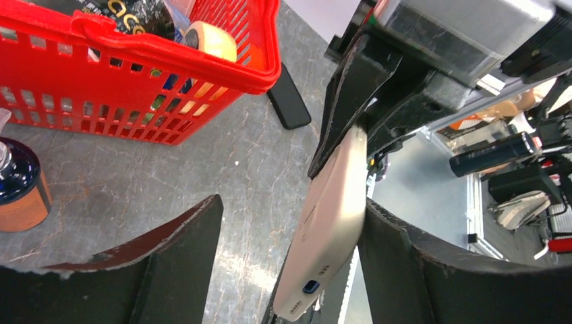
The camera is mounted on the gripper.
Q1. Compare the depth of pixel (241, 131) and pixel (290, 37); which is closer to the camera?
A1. pixel (241, 131)

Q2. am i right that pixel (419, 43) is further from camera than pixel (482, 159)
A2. no

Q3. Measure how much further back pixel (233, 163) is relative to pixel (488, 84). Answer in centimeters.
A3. 35.5 cm

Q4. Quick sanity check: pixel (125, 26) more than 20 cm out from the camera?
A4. yes

